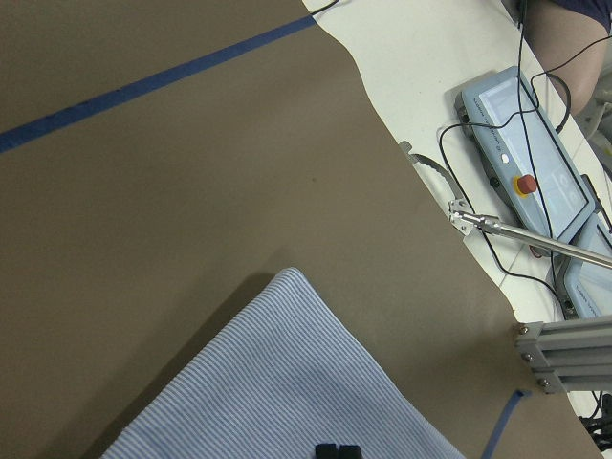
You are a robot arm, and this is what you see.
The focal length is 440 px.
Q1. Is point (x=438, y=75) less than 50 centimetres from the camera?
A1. no

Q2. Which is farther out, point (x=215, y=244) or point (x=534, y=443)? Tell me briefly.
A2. Point (x=534, y=443).

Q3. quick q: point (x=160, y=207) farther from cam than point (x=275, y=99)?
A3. no

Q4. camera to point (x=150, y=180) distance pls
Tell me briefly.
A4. That's 28.5 centimetres.

